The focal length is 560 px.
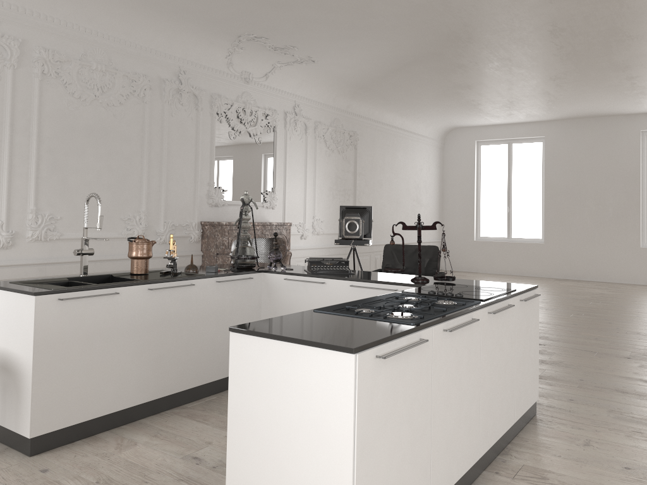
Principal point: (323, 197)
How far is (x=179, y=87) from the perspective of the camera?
7561 mm

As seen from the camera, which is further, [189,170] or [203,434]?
[189,170]

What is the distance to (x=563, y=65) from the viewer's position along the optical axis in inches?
349

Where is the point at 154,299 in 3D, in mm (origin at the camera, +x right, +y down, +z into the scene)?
(-1115, 668, 3685)

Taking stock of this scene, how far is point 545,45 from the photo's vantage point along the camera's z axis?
310 inches

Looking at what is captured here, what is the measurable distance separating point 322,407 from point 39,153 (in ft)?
17.2

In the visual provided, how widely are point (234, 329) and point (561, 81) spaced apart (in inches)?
363

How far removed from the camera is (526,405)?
11.8ft

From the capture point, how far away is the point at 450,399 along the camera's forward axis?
8.36 feet

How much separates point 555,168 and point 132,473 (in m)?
12.7

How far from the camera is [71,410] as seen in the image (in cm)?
320

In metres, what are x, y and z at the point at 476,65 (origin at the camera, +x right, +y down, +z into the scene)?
(2.46, -2.12, 8.96)

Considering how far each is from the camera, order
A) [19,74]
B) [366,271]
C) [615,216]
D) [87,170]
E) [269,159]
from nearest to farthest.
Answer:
[366,271]
[19,74]
[87,170]
[269,159]
[615,216]

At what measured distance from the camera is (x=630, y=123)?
12652 mm

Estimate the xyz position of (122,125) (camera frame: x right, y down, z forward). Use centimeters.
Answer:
(-247, -89, 689)

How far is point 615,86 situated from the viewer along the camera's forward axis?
33.1 ft

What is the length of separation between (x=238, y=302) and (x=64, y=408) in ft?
4.86

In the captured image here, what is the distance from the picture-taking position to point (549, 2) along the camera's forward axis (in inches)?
249

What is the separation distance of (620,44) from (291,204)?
18.1 feet

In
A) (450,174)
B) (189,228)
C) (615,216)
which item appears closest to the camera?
(189,228)

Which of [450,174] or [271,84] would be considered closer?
[271,84]

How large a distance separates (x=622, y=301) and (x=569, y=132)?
5.11 meters

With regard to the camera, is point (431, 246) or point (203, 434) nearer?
point (203, 434)
